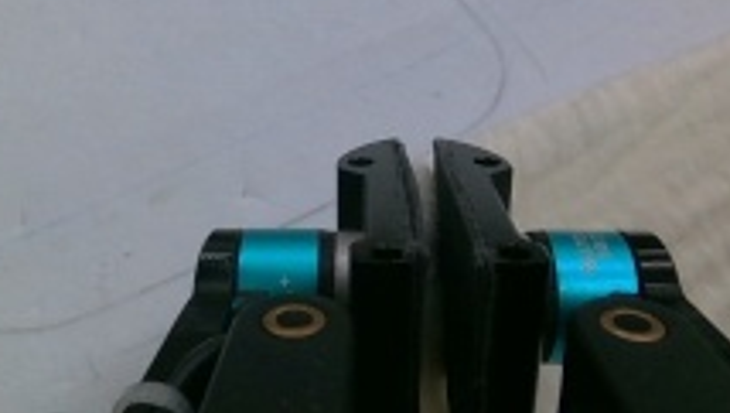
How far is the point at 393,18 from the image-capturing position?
196 mm

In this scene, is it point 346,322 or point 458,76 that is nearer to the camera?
point 346,322

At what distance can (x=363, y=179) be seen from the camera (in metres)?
0.095

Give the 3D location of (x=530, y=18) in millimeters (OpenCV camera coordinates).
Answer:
(44, -51, 199)

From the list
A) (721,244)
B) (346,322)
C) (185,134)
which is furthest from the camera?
(185,134)

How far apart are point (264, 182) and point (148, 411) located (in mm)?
105

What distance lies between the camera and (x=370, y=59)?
7.38 inches

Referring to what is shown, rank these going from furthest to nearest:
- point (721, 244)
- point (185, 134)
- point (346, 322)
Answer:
1. point (185, 134)
2. point (721, 244)
3. point (346, 322)

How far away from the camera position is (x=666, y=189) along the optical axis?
0.134 m

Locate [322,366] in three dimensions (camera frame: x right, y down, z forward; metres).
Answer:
(-0.004, 0.013, 0.063)

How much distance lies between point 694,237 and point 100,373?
0.369 ft

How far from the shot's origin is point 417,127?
0.578 feet

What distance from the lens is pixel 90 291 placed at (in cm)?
14.9

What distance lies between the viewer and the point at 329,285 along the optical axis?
0.079 meters

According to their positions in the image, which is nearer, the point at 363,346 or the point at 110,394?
the point at 363,346

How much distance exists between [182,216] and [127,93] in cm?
3.9

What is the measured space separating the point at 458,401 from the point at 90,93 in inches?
5.07

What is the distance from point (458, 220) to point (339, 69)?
0.106 metres

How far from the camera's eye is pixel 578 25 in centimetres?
19.8

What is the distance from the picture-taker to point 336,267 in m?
0.080

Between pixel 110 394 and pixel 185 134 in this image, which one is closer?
pixel 110 394

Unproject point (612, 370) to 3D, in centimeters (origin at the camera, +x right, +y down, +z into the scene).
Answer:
(2.1, 1.4, 6.4)
